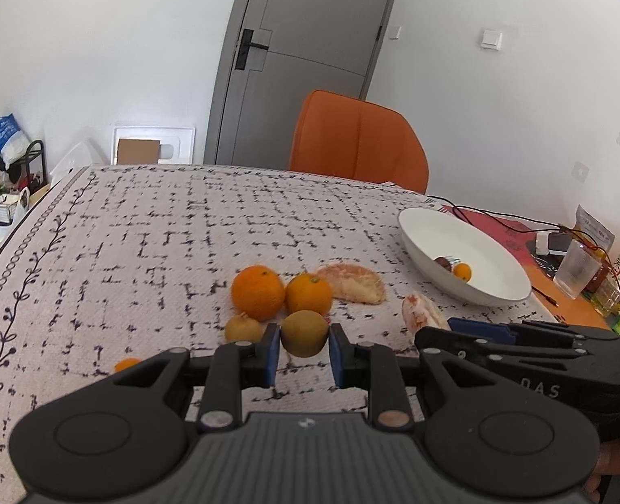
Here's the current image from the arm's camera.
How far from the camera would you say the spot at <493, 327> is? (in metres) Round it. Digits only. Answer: 0.18
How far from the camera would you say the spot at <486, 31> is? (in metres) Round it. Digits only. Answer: 0.82
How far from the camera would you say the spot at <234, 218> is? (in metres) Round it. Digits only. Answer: 0.34
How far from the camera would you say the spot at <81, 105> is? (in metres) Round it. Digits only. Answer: 1.13
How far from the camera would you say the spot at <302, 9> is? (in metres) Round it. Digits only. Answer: 1.25
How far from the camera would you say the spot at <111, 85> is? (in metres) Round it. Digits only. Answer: 1.15
